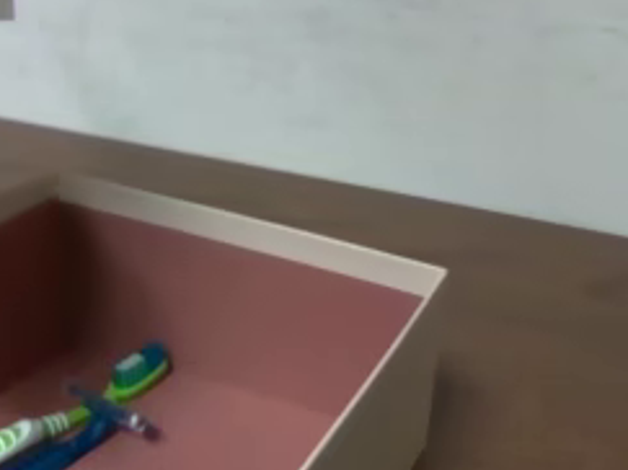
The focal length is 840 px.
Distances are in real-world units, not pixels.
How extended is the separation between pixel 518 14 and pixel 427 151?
11.5 cm

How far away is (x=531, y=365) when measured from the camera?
1.408ft

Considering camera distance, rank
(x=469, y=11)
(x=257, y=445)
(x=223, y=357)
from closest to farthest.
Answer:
1. (x=257, y=445)
2. (x=223, y=357)
3. (x=469, y=11)

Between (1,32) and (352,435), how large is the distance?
53.6cm

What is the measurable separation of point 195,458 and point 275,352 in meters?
0.061

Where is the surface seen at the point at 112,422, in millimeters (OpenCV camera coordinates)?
(-85, 82, 378)

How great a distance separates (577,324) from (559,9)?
207 mm

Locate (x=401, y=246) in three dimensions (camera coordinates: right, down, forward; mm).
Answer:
(59, 8, 550)

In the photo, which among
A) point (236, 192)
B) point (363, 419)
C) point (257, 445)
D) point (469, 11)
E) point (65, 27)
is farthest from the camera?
point (65, 27)

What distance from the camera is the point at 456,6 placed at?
1.828 feet

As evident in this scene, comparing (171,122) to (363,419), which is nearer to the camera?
(363,419)

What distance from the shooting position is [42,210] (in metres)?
0.399

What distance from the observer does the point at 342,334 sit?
0.375 meters

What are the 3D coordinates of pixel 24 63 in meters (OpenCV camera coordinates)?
(-0.212, -0.127, 0.695)

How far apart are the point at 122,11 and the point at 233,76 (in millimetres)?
90

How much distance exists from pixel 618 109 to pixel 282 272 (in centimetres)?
29.1

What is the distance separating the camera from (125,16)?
2.128ft

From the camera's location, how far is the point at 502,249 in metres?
0.553

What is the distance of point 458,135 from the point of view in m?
0.591

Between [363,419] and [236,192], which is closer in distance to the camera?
[363,419]

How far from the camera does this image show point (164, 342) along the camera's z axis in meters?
0.417

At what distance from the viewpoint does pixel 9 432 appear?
355 mm

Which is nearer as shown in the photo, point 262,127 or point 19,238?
point 19,238
